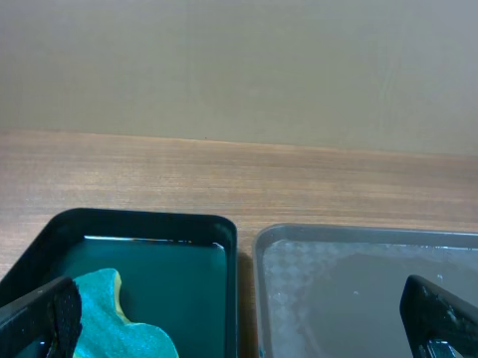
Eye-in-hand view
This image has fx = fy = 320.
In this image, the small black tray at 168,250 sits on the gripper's left.
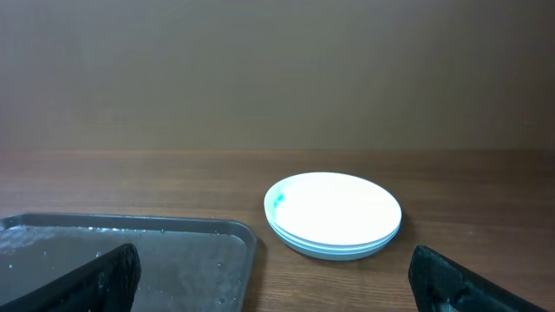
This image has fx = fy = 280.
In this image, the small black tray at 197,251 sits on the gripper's left.
